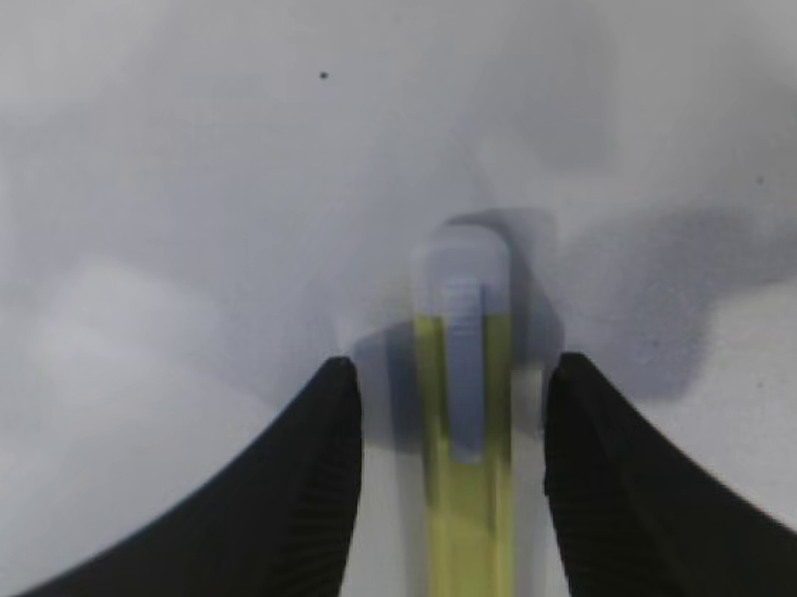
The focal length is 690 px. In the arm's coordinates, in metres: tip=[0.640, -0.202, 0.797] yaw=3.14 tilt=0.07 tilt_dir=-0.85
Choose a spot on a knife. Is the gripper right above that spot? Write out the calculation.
Knife: at (465, 400)
Spot straight below the gripper: (450, 376)
Error right in the image: about 0.003 m
Error up in the image: about 0.002 m
Image right, in the arm's axes = (cos(yaw), sin(yaw)) = (cos(3.14), sin(3.14)) = (-1.000, 0.002)
Image up, in the arm's axes = (-sin(yaw), cos(yaw)) = (-0.002, -1.000)
Move = error right * image right + error up * image up = 0.003 * (-1.000, 0.002) + 0.002 * (-0.002, -1.000) = (-0.003, -0.002) m
New position = tip + move = (0.640, -0.202) + (-0.003, -0.002) = (0.637, -0.204) m
Distance to move = sqrt((-0.003)^2 + (-0.002)^2) = 0.004 m
Lined up (within 0.02 m)? 0.004 < 0.02, so yes
